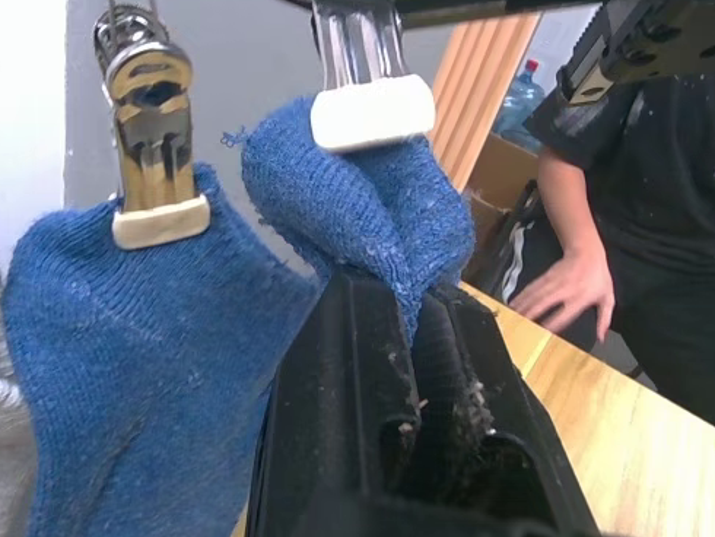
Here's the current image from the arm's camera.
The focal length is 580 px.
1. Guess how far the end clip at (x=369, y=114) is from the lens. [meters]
about 0.10 m
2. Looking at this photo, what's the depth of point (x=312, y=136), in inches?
about 4 in
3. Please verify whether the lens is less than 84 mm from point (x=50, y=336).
no
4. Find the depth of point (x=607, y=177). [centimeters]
about 92 cm
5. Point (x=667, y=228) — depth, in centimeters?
about 92 cm
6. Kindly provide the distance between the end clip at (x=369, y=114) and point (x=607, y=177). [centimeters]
about 92 cm
